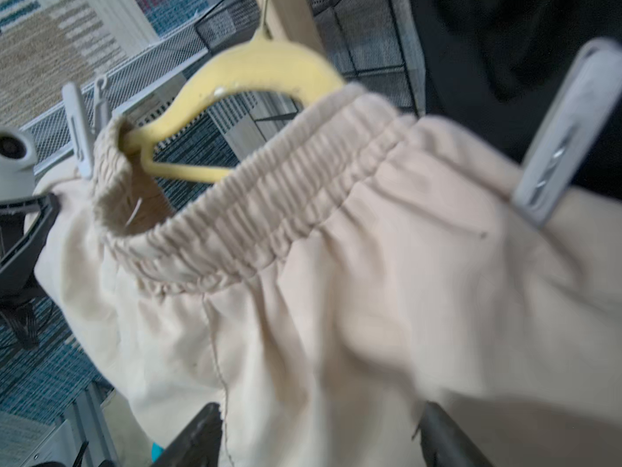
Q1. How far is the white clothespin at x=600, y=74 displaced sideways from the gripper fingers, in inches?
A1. Maybe 3.1 inches right.

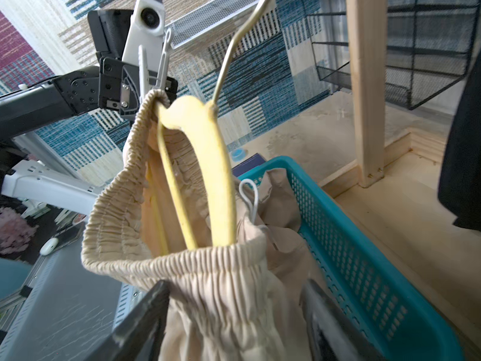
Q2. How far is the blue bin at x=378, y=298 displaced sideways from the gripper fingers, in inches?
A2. Maybe 6.6 inches right.

